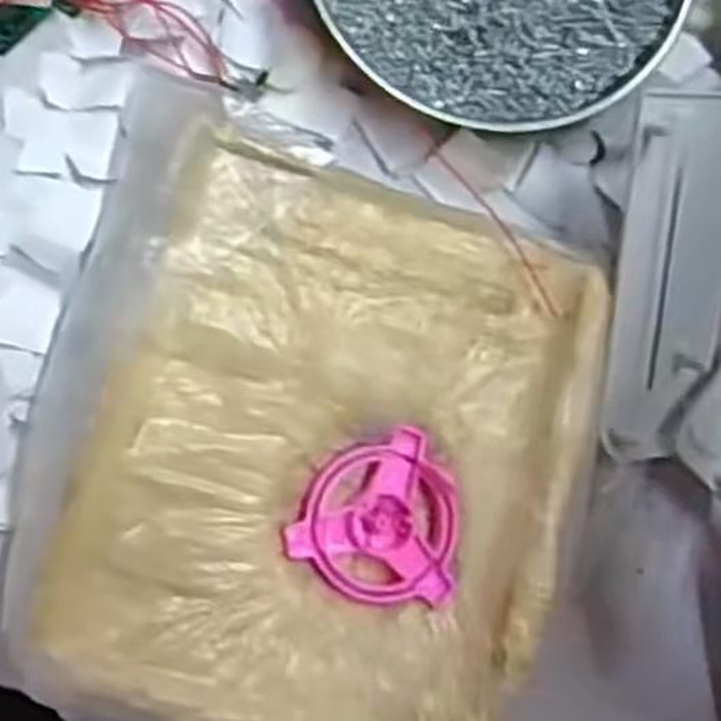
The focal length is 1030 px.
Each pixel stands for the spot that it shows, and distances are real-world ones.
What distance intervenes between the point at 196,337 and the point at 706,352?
0.170m

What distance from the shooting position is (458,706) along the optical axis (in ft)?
1.098

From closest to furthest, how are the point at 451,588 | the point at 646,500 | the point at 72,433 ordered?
the point at 72,433 → the point at 451,588 → the point at 646,500

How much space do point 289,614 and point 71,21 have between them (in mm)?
208

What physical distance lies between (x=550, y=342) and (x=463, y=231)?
45 mm

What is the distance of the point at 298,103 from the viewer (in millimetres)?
351

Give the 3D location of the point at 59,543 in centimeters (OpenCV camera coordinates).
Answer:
(-9.1, 5.5, 30.5)

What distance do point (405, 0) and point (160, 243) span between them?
123 mm

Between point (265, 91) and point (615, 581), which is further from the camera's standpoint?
point (615, 581)

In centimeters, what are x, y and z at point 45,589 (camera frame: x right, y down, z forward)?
(-9.4, 6.9, 30.3)

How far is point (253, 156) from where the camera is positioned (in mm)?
321

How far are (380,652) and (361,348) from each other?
0.312ft

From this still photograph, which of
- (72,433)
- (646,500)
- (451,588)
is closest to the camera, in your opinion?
(72,433)

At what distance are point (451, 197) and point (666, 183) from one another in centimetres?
6.9

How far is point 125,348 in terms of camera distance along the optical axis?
0.309m

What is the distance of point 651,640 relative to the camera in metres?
0.390

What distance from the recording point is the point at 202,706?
12.28 inches

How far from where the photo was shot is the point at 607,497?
0.380 m

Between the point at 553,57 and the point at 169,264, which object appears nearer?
the point at 169,264

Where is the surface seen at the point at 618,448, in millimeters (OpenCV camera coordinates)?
(84, 29, 363)

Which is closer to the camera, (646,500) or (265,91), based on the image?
(265,91)

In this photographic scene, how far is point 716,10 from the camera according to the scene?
1.263ft

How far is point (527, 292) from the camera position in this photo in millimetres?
347
